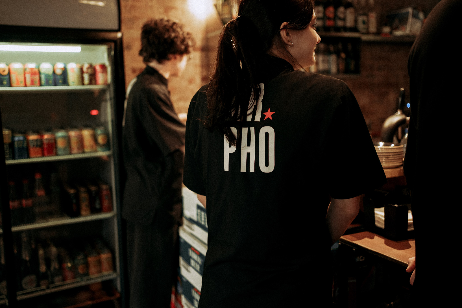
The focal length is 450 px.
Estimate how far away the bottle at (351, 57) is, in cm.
392.0
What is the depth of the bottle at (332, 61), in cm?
385.0
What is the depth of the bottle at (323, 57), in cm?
381.0
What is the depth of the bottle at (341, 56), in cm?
388.0
